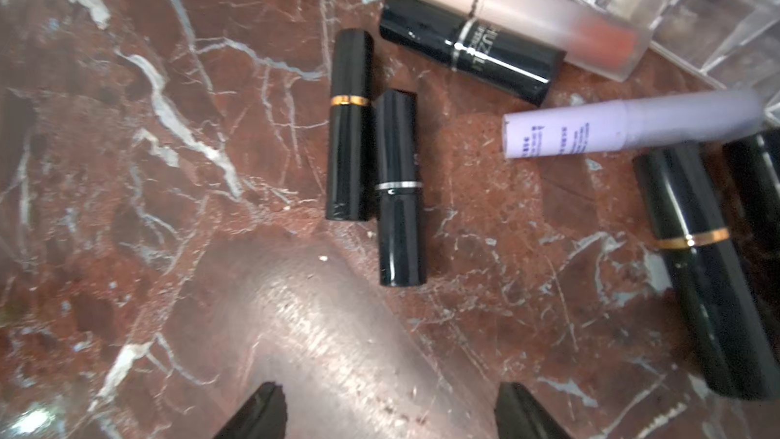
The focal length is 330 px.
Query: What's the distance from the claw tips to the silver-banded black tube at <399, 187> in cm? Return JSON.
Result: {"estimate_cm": 6.9}
